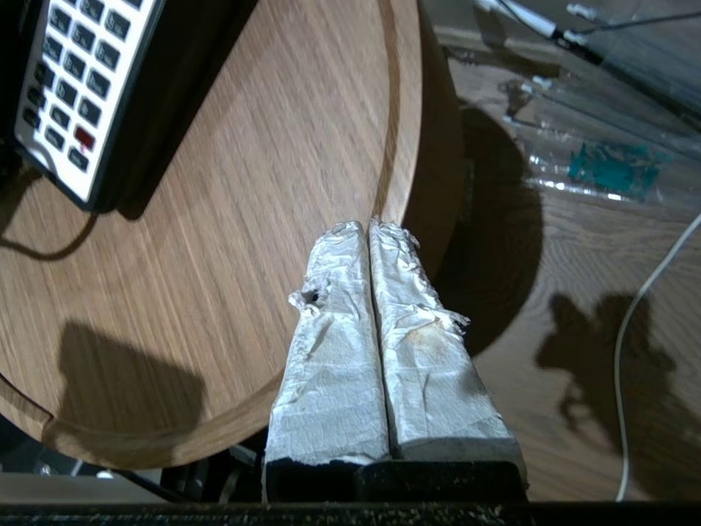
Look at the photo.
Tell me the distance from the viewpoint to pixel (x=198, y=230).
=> 10.1 in
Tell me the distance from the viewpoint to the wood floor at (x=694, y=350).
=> 26.7 in
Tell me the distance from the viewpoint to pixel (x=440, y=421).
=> 2.9 in
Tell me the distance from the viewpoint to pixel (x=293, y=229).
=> 9.2 in
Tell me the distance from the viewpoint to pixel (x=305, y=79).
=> 9.1 in
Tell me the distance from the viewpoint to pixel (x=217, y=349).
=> 10.0 in
